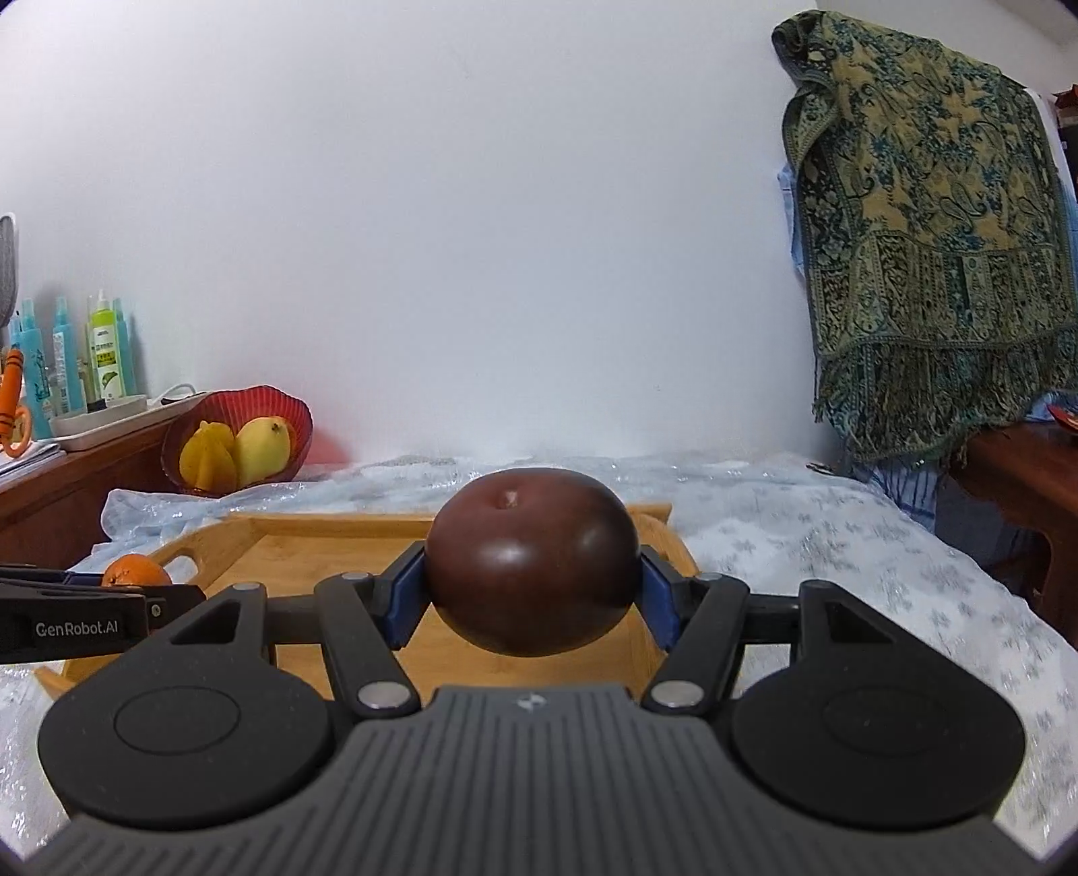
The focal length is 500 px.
The dark red apple lies at roughly 0.114 metres from the camera.
The patterned green shawl lies at roughly 0.481 metres from the camera.
The dark red apple measures 0.055 metres across.
